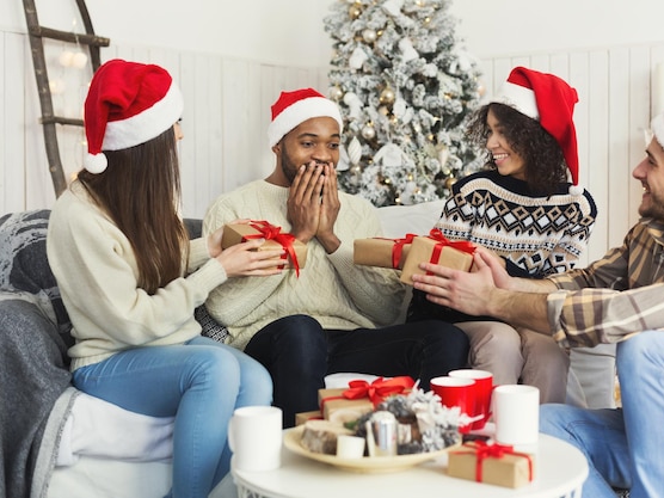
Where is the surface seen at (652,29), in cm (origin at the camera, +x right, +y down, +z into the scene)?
(150, -103, 415)

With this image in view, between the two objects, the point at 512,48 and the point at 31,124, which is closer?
the point at 31,124

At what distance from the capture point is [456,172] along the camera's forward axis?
4073 mm

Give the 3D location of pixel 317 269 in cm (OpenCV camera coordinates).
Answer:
(-4, 6, 253)

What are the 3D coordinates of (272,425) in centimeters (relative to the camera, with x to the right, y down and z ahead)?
(-9, 28, 142)

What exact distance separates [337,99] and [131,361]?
2254 mm

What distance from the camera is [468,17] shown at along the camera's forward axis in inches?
182

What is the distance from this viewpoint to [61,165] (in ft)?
12.2

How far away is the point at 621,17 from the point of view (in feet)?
13.8

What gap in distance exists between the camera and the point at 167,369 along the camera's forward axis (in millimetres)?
1991

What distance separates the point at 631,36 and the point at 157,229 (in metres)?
2.93

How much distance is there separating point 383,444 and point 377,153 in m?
2.66

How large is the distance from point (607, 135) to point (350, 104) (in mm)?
1303

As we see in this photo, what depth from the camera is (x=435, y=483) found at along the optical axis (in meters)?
1.36

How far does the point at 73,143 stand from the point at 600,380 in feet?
8.13

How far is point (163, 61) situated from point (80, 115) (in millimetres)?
542

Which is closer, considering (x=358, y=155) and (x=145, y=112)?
(x=145, y=112)

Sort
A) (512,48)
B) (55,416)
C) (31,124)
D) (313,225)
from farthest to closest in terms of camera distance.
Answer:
(512,48)
(31,124)
(313,225)
(55,416)

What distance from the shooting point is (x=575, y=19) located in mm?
4328

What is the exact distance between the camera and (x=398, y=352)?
2.31 meters

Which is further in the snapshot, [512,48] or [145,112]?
[512,48]

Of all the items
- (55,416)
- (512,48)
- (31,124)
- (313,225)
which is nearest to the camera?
(55,416)

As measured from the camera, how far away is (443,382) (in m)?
1.62
